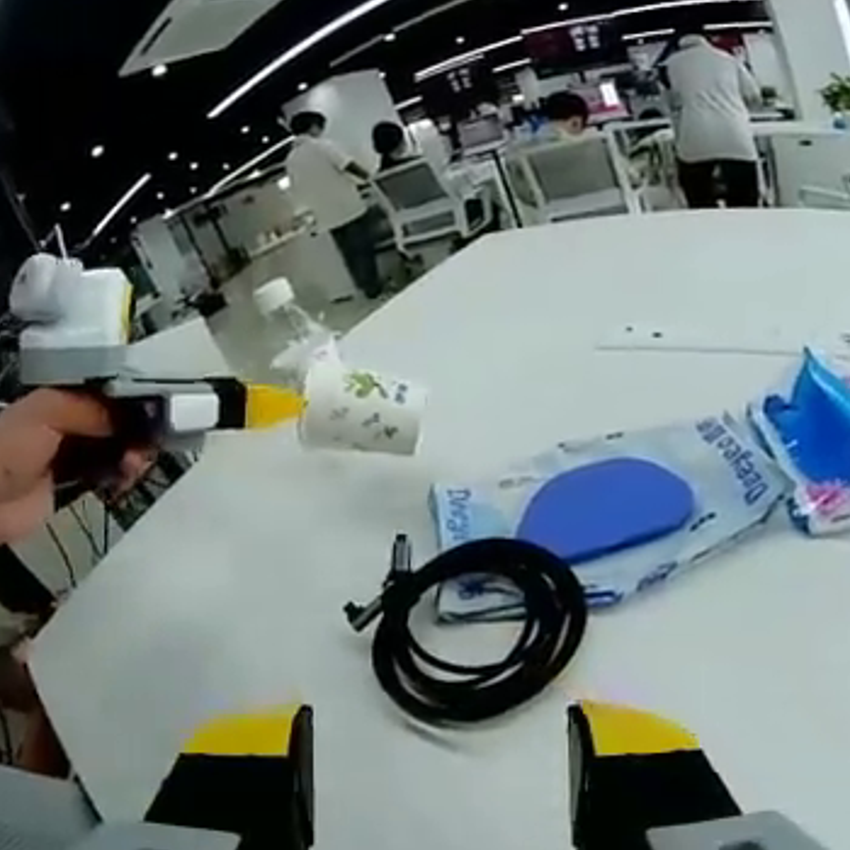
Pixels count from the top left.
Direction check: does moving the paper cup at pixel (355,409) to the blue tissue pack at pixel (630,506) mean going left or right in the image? right
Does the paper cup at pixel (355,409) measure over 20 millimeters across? yep
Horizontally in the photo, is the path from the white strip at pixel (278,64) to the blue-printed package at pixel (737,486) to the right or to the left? right
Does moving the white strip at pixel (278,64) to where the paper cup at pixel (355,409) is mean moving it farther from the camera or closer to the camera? closer
